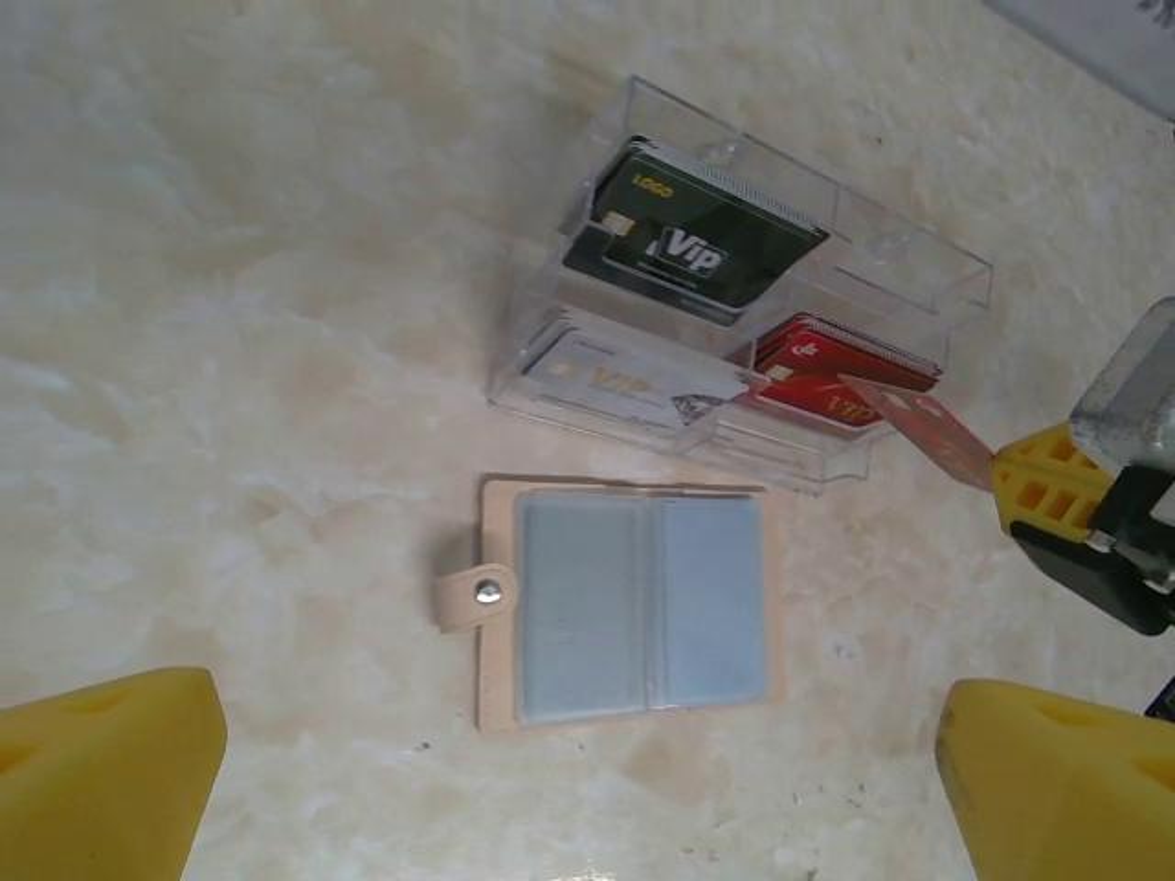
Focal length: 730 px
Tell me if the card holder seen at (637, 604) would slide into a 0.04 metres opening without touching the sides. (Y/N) N
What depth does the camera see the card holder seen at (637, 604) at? About 32.4 centimetres.
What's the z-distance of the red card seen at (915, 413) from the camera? Its depth is about 28.4 centimetres.
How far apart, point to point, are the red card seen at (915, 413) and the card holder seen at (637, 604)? That's roughly 14.1 centimetres.
